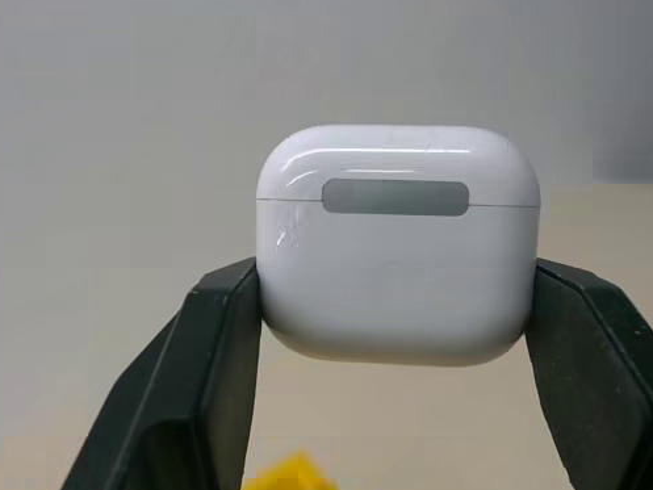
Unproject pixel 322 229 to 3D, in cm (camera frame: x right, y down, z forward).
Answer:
(-0.1, -0.3, 8.9)

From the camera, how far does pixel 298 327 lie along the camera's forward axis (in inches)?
3.58

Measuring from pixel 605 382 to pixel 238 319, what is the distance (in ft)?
0.170

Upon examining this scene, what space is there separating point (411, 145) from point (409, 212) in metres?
0.012

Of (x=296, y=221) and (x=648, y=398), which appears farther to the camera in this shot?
(x=296, y=221)

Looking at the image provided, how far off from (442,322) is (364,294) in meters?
0.014

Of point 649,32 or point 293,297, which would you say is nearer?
point 293,297

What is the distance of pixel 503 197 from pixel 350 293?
0.030 m

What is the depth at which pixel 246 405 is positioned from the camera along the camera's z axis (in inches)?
3.32

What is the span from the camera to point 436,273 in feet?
0.286

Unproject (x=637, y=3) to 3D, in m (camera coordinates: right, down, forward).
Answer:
(0.462, -0.360, 0.745)

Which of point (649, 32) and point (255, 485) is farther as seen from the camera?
point (649, 32)

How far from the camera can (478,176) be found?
0.086 meters

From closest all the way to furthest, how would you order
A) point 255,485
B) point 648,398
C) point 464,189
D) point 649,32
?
point 648,398
point 464,189
point 255,485
point 649,32

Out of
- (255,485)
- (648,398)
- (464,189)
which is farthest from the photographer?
(255,485)

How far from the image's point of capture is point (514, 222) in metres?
0.085

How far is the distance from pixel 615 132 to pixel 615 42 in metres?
0.130

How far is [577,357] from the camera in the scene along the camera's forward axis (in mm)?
74

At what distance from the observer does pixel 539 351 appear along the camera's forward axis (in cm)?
8.7

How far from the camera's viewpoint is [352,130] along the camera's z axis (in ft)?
0.299

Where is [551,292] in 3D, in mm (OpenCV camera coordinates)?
(37, 8, 83)

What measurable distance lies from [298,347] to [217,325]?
0.083ft

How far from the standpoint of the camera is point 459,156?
8.6 centimetres
